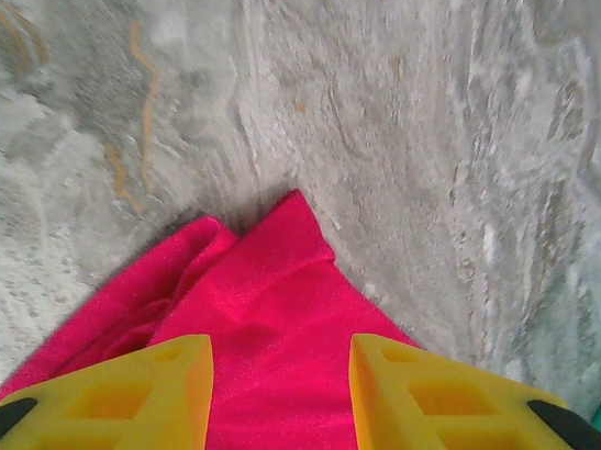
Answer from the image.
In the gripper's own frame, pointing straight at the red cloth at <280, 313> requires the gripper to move down.
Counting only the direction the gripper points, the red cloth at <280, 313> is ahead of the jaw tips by 10.1 cm.
